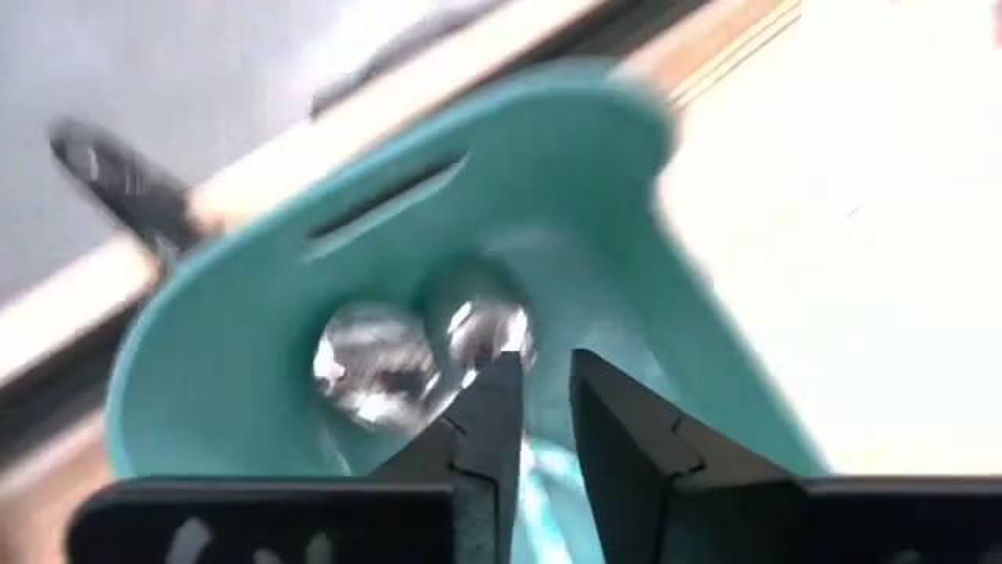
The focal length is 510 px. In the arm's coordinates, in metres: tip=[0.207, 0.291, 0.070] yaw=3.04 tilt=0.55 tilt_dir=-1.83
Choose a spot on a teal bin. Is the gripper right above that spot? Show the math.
Teal bin: pixel (529, 165)
Spot straight below the gripper: (515, 380)
Error right in the image ≈ 0.000 m
Error up in the image ≈ 0.058 m
Image right, in the arm's axes = (cos(yaw), sin(yaw)) = (cos(3.04), sin(3.04)) = (-0.995, 0.101)
Image up, in the arm's axes = (-sin(yaw), cos(yaw)) = (-0.101, -0.995)
Move = error right × image right + error up × image up = 0.000 × (-0.995, 0.101) + 0.058 × (-0.101, -0.995) = (-0.006, -0.058) m
Goal = tip + move = (0.207, 0.291) + (-0.006, -0.058) = (0.201, 0.233) m
Distance to move = √((-0.006)² + (-0.058)²) = 0.058 m
Lined up (within 0.02 m)? 0.058 ≥ 0.02, so no
